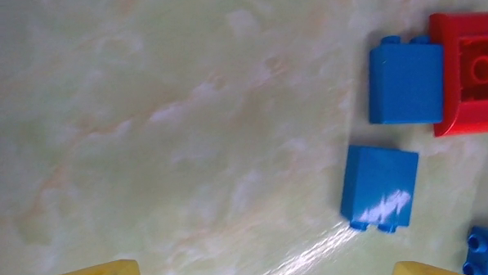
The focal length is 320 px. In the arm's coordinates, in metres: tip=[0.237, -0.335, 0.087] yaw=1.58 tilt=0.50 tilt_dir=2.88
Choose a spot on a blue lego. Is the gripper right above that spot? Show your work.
Blue lego: pixel (380, 174)
Spot straight below the gripper: (246, 209)
Gap right in the image ≈ 0.065 m
Gap up in the image ≈ 0.018 m
Image right, in the arm's axes = (cos(yaw), sin(yaw)) = (cos(1.58), sin(1.58)) = (-0.009, 1.000)
Image up, in the arm's axes = (-sin(yaw), cos(yaw)) = (-1.000, -0.009)
Move = gap right · image right + gap up · image up = 0.065 · (-0.009, 1.000) + 0.018 · (-1.000, -0.009) = (-0.019, 0.065) m
New position = tip + move = (0.237, -0.335) + (-0.019, 0.065) = (0.218, -0.270) m
Length of the move = √((-0.019)² + 0.065²) = 0.068 m
Lined up (within 0.02 m)? 0.068 ≥ 0.02, so no
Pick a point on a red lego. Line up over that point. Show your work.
Red lego: pixel (478, 41)
Spot straight below the gripper: (246, 209)
Gap right in the image ≈ 0.109 m
Gap up in the image ≈ 0.083 m
Image right, in the arm's axes = (cos(yaw), sin(yaw)) = (cos(1.58), sin(1.58)) = (-0.009, 1.000)
Image up, in the arm's axes = (-sin(yaw), cos(yaw)) = (-1.000, -0.009)
Move = gap right · image right + gap up · image up = 0.109 · (-0.009, 1.000) + 0.083 · (-1.000, -0.009) = (-0.084, 0.108) m
New position = tip + move = (0.237, -0.335) + (-0.084, 0.108) = (0.153, -0.227) m
Length of the move = √((-0.084)² + 0.108²) = 0.137 m
Lined up before moving (within 0.02 m)? 0.137 ≥ 0.02, so no
